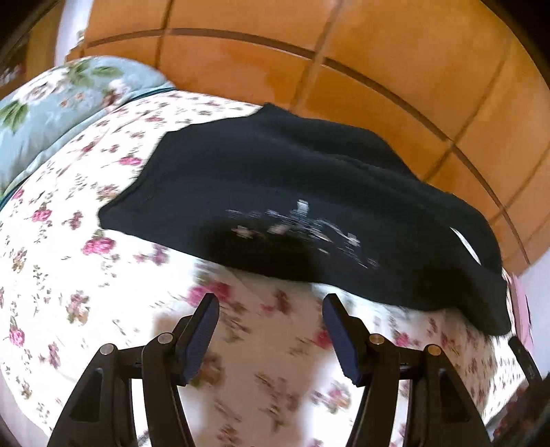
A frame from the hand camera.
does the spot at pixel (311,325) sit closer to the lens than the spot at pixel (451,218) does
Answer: yes
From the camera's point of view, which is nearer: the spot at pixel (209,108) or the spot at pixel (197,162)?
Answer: spot at pixel (197,162)
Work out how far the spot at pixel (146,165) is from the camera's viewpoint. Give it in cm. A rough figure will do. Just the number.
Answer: 19
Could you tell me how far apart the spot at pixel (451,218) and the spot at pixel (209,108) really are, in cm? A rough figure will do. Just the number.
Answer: 52
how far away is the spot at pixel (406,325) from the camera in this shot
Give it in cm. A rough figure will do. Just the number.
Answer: 18
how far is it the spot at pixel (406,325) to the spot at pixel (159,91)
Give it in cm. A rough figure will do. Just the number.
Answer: 58
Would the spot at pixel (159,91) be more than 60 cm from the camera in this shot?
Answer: no
